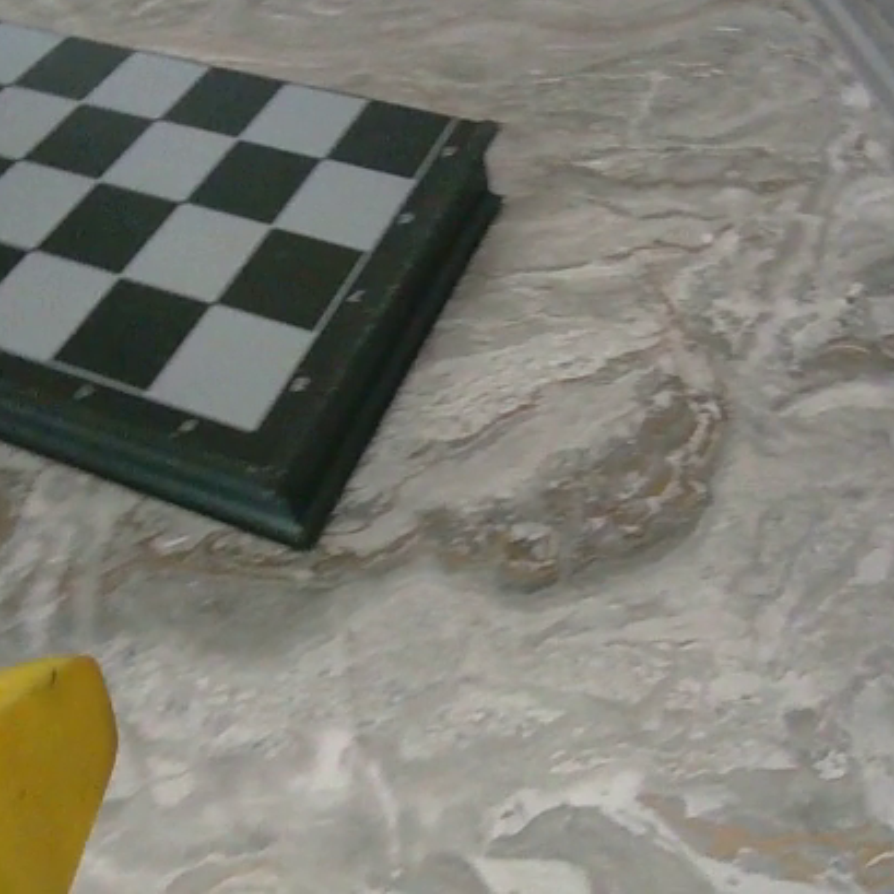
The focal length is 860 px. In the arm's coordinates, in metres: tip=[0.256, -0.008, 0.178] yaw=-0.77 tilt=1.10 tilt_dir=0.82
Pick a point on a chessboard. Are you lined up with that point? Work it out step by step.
Chessboard: pixel (165, 272)
Going straight down, the gripper lands at: (561, 887)
Gap right in the picture: about -0.134 m
Gap up in the picture: about 0.187 m
Picture right, in the arm's axes = (cos(yaw), sin(yaw)) = (cos(-0.77), sin(-0.77)) = (0.718, -0.696)
Picture up, in the arm's axes = (-sin(yaw), cos(yaw)) = (0.696, 0.718)
Move = gap right * picture right + gap up * picture up = -0.134 * (0.718, -0.696) + 0.187 * (0.696, 0.718) = (0.034, 0.228) m
New position = tip + move = (0.256, -0.008) + (0.034, 0.228) = (0.290, 0.220) m
Distance to move = sqrt(0.034^2 + 0.228^2) = 0.231 m
Lined up (within 0.02 m)? 0.231 >= 0.02, so no
